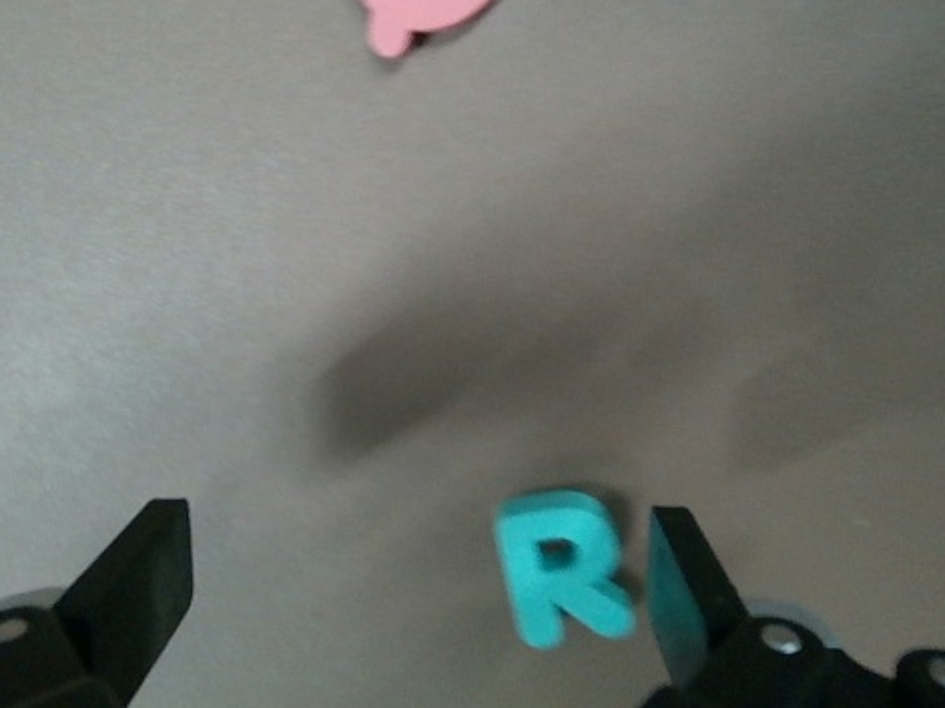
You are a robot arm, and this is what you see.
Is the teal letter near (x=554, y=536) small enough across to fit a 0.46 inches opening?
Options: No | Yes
No
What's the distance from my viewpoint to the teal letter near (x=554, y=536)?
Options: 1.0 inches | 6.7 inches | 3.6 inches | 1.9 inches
6.7 inches
